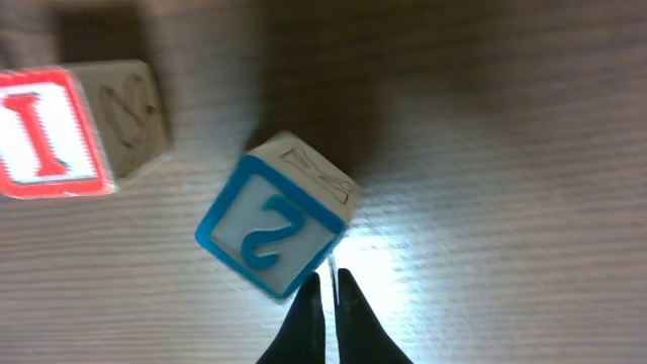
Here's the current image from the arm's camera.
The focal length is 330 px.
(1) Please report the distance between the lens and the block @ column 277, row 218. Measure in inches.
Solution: 3.0 in
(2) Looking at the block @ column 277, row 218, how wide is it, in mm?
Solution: 28 mm
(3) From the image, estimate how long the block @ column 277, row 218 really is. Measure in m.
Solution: 0.041 m
